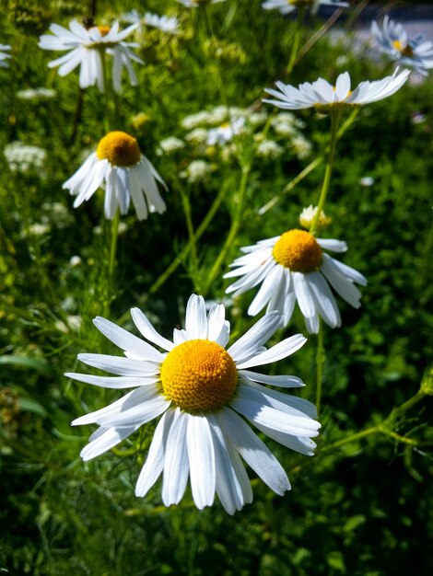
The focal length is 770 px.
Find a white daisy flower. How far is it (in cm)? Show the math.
Position in the image: (201, 405)
Endpoints: (79, 357), (311, 449)
Size in pixels = √((311 - 79)² + (449 - 357)²) = 250 px
True size ≈ 4.6 cm
Depth = focal length · true size / size in pixels = 770 · 4.6 / 250 = 14.2 cm
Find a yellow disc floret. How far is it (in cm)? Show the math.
Position in the image: (199, 375)
Endpoints: (161, 370), (237, 381)
Size in pixels = √((237 - 161)² + (381 - 370)²) = 77 px
True size ≈ 1.4 cm
Depth = focal length · true size / size in pixels = 770 · 1.4 / 77 = 14.0 cm
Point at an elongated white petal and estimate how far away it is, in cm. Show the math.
Position in the image: (201, 460)
Endpoints: (197, 416), (204, 507)
Size in pixels = √((204 - 197)² + (507 - 416)²) = 91 px
True size ≈ 1.6 cm
Depth = focal length · true size / size in pixels = 770 · 1.6 / 91 = 13.5 cm
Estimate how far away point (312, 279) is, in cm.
19.2
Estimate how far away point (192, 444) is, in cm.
13.9
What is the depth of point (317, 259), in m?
0.192
